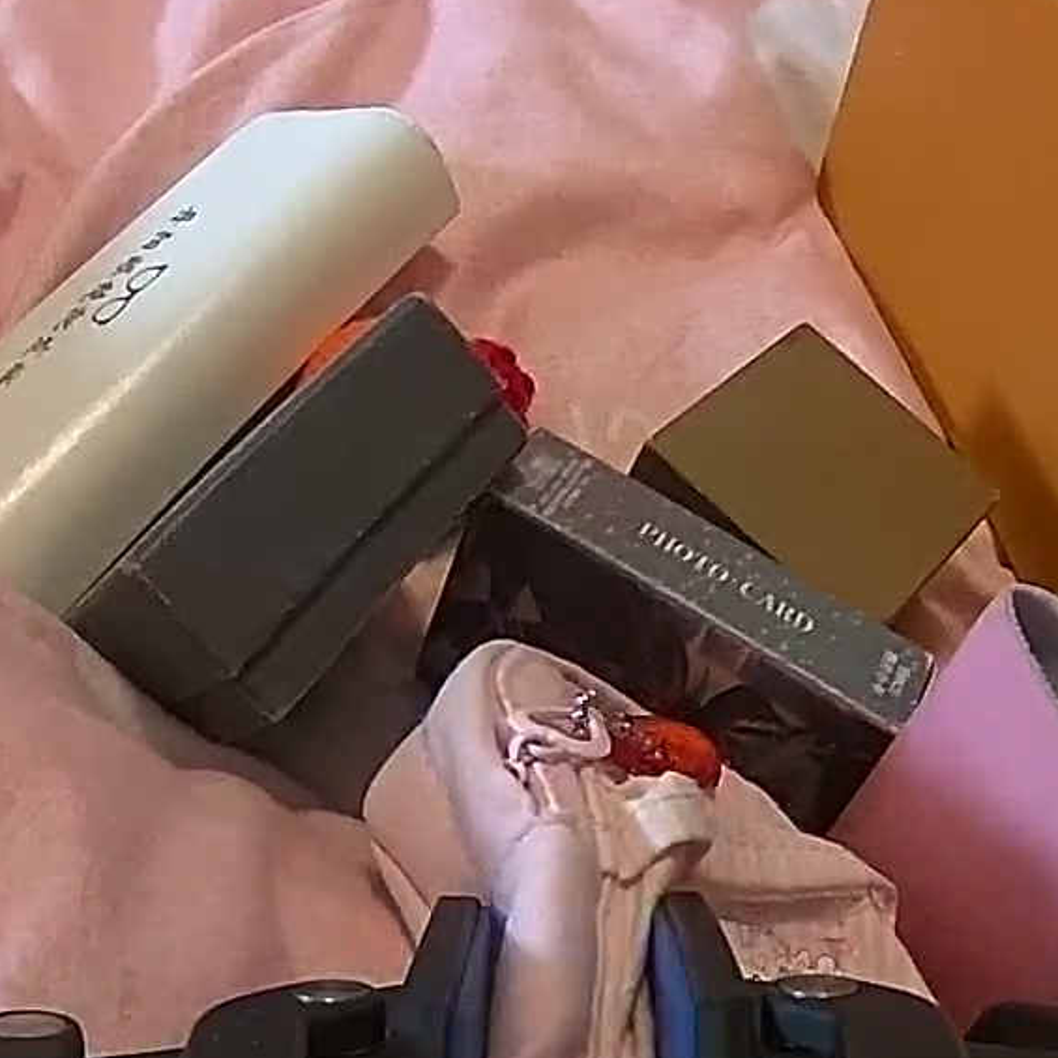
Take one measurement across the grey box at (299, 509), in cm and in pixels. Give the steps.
Real size ≈ 3.5 cm
Edge pixels: (230, 445), (391, 594)
Apparent size = √((391 - 230)² + (594 - 445)²) = 219 px
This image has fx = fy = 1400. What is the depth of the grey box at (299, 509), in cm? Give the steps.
Depth = focal length · real size / apparent size = 1400 · 3.5 / 219 = 22.4 cm
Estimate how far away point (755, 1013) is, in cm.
11.2
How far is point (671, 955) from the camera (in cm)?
12.9
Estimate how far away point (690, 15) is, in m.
0.404
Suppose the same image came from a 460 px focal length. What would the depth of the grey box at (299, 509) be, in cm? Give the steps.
Depth = focal length · real size / apparent size = 460 · 3.5 / 219 = 7.4 cm
